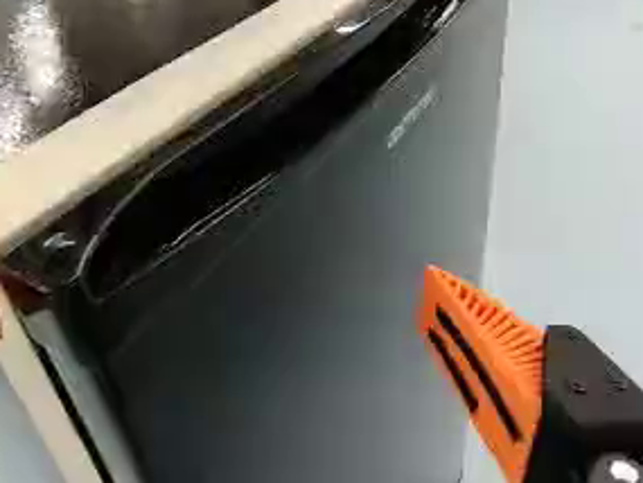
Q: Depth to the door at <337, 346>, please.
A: About 32.2 centimeters
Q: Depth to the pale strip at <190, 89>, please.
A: About 23.0 centimeters
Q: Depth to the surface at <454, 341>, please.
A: About 17.6 centimeters
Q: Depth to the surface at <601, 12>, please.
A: About 244.0 centimeters
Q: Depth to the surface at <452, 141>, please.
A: About 41.2 centimeters
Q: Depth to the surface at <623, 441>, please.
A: About 13.0 centimeters
